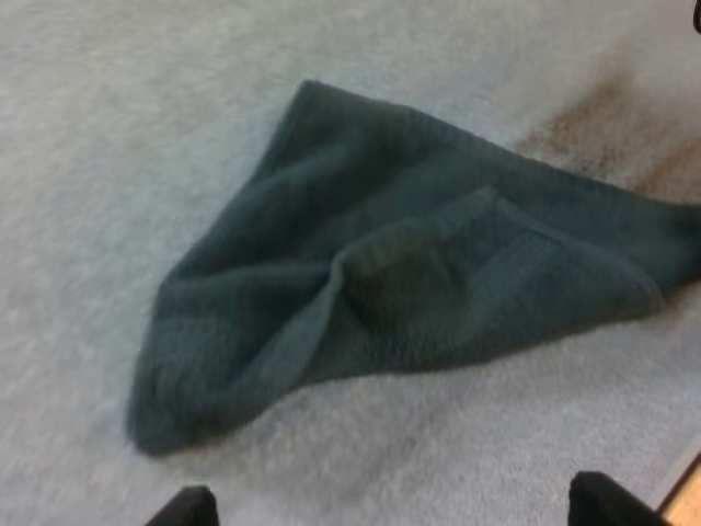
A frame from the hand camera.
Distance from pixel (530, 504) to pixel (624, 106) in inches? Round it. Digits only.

11

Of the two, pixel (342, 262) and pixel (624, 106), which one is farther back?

pixel (624, 106)

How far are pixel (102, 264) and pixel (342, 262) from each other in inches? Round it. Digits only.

4

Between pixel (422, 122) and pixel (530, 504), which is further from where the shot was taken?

pixel (422, 122)

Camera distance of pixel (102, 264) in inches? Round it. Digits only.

12

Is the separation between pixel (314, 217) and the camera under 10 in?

nope

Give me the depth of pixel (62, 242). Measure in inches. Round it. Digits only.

12

